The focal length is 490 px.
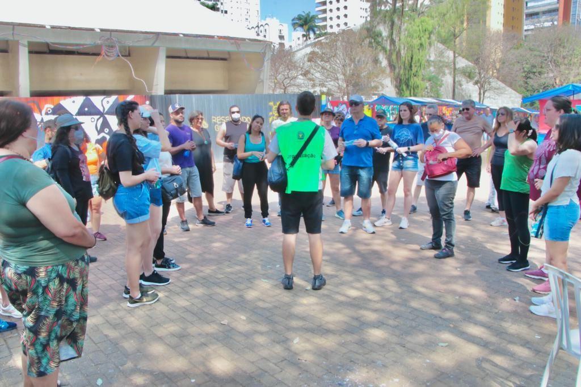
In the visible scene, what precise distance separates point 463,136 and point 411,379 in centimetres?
544

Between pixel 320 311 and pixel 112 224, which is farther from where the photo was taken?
pixel 112 224

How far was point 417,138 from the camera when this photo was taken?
24.3 ft

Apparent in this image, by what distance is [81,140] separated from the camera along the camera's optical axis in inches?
229

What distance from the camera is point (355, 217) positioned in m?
8.16

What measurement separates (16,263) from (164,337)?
1.75 m

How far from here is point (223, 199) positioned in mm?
10227

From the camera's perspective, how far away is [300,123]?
15.6ft

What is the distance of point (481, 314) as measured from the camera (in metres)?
4.34

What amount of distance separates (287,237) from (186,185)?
326 centimetres

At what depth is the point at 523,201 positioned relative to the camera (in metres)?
5.39

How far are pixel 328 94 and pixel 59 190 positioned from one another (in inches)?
1705

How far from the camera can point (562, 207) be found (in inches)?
166

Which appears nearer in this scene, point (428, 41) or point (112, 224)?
point (112, 224)

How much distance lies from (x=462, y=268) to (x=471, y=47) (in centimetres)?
5196

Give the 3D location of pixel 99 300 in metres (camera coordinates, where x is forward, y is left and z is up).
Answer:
(4.82, 1.90, -1.06)

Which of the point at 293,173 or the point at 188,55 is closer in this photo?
the point at 293,173

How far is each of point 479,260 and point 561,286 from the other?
3.06 metres

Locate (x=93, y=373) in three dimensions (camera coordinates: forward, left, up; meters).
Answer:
(3.47, 1.40, -1.28)

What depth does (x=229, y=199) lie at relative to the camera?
29.1 feet

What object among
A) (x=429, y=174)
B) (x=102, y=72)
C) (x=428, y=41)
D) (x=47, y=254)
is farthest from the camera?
(x=428, y=41)

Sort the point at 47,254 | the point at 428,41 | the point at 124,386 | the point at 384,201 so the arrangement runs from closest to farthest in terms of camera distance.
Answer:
1. the point at 47,254
2. the point at 124,386
3. the point at 384,201
4. the point at 428,41

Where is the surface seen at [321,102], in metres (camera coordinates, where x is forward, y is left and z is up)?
(25.92, -1.65, 4.87)
